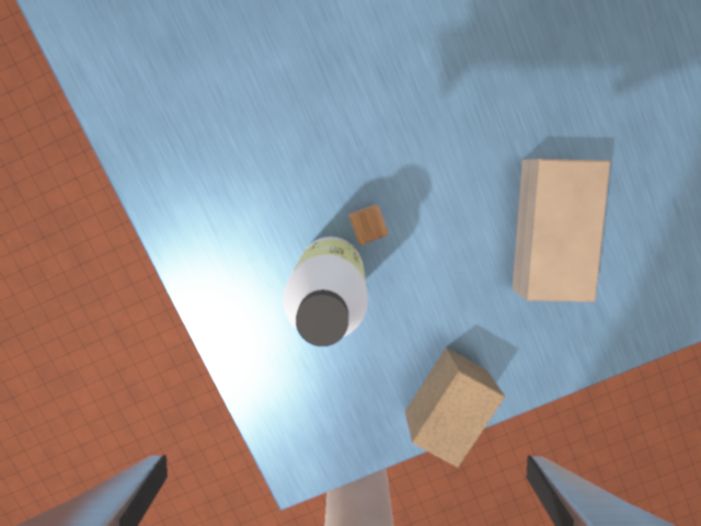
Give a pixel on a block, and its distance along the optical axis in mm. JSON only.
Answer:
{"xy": [368, 225], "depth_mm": 404}

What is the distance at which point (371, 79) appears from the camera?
1.337ft

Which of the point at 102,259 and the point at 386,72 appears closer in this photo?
the point at 386,72

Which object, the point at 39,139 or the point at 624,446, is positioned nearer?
the point at 39,139

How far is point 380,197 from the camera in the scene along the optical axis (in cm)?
42.4

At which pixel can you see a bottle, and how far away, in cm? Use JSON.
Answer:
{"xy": [326, 292], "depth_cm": 29.1}

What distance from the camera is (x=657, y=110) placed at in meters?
0.413

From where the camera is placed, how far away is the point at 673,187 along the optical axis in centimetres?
42.4

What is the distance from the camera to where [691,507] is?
1218 millimetres

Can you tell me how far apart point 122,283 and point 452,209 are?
902 mm

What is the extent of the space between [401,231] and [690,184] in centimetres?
24.0

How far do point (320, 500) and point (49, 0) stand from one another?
1.123m

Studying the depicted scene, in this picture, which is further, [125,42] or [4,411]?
[4,411]

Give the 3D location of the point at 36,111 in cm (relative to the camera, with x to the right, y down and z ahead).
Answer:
(-63.7, -30.8, 104.8)

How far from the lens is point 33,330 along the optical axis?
3.713ft

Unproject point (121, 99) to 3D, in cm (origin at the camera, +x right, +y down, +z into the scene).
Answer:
(-18.2, -13.0, 40.9)

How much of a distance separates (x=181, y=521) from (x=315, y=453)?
94.5cm

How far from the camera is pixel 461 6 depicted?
1.306ft

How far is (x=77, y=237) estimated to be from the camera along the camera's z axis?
1095 mm

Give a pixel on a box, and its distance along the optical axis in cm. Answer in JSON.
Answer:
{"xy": [452, 407], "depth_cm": 40.0}
